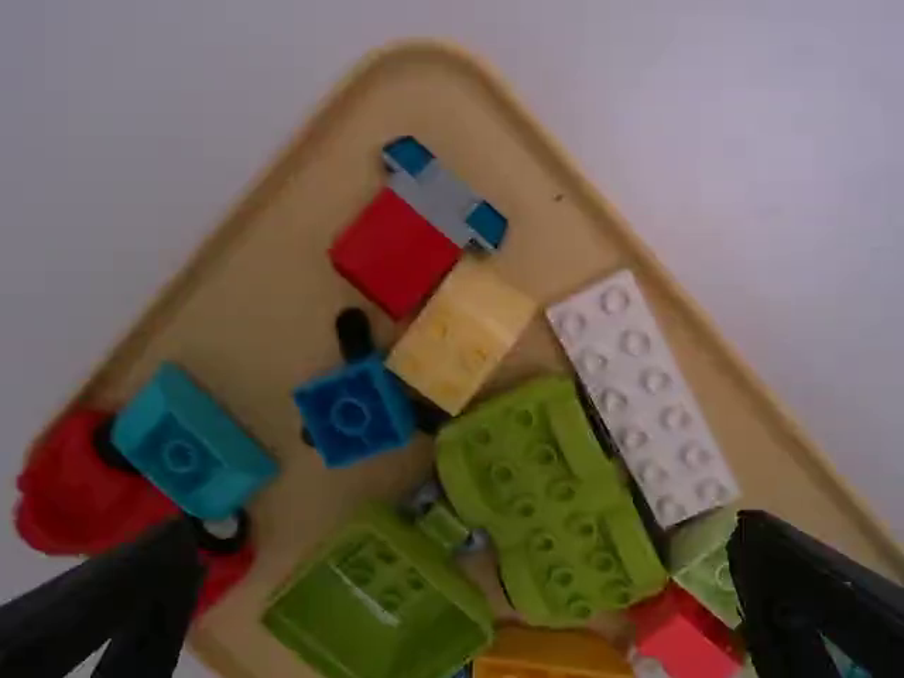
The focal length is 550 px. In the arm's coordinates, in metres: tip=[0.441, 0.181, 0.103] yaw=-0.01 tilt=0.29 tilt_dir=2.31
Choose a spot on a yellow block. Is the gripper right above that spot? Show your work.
Yellow block: at (475, 317)
Spot straight below the gripper: (528, 360)
Offset right in the image: about -0.017 m
Offset up in the image: about 0.020 m
Image right, in the arm's axes = (cos(yaw), sin(yaw)) = (cos(-0.01), sin(-0.01)) = (1.000, -0.010)
Image up, in the arm's axes = (-sin(yaw), cos(yaw)) = (0.010, 1.000)
Move = offset right * image right + offset up * image up = -0.017 * (1.000, -0.010) + 0.020 * (0.010, 1.000) = (-0.017, 0.020) m
Goal = tip + move = (0.441, 0.181) + (-0.017, 0.020) = (0.424, 0.201) m
Length of the move = sqrt((-0.017)^2 + 0.020^2) = 0.026 m
Lined up (within 0.02 m)? 0.026 >= 0.02, so no
